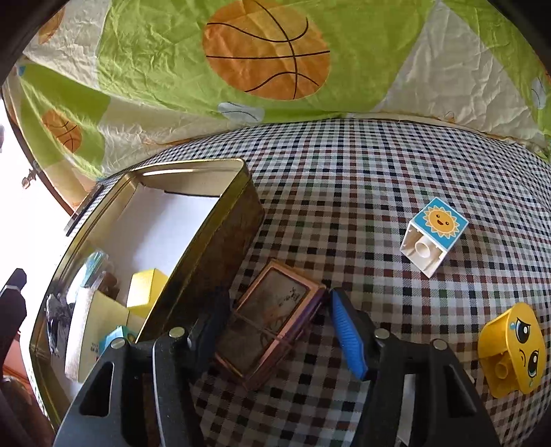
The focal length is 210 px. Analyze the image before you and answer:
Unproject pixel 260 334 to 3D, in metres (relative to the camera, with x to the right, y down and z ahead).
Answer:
(-0.009, 0.052, 0.104)

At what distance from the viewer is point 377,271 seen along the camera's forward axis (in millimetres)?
128

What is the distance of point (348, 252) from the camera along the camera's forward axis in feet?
0.466

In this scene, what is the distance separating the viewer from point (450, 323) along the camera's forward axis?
0.299ft

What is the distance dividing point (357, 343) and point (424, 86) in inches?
12.16

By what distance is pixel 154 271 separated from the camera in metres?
0.125

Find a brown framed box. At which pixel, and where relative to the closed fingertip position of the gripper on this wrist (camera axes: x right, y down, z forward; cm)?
(272, 320), offset (-0.4, 0.8, -2.2)

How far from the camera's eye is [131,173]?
21.6 centimetres

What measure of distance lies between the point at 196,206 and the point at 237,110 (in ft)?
0.574

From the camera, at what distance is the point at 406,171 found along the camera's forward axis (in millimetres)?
179

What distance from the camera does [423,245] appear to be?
0.107m

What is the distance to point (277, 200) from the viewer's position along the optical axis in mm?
191

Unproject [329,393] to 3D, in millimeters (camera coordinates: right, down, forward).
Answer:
(28, 85, 89)

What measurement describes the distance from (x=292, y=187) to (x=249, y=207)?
0.061 meters

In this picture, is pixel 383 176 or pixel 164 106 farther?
pixel 164 106

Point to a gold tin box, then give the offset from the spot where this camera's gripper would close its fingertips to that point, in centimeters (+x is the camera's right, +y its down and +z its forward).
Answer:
(220, 241), offset (-3.6, -3.4, -0.2)

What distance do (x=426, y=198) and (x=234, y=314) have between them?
7.11 inches

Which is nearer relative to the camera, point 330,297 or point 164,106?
point 330,297

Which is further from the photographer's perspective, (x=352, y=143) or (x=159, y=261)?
(x=352, y=143)

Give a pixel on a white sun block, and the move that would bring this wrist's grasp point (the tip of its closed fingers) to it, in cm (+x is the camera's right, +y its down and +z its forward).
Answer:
(434, 236), offset (9.0, -3.7, -3.1)

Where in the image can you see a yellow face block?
(513, 351)
